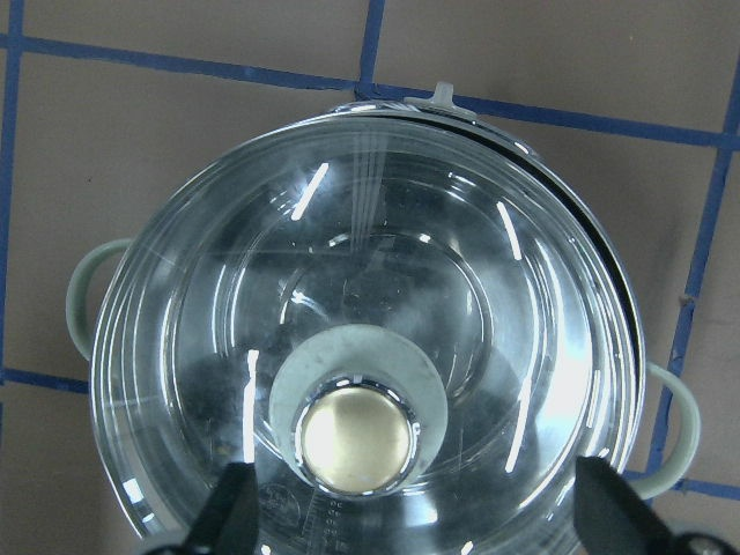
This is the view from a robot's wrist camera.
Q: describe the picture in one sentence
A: A wrist-camera view looks down on a pot with a clear glass lid and two pale side handles, sitting on brown tiles with blue lines between them, with dark gripper fingers at the bottom corners.
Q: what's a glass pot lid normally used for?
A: It covers a pot to keep heat and steam in while letting you see the food.
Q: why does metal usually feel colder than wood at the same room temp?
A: Metal conducts heat away from your hand faster than wood does.
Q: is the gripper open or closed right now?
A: It's open, with its two fingers spread apart.
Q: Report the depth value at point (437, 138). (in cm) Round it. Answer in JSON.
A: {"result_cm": 23}
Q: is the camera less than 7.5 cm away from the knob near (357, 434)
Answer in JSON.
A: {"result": false}
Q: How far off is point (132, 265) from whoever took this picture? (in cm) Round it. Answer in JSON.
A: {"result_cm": 24}
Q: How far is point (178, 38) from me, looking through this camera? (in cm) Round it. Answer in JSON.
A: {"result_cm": 36}
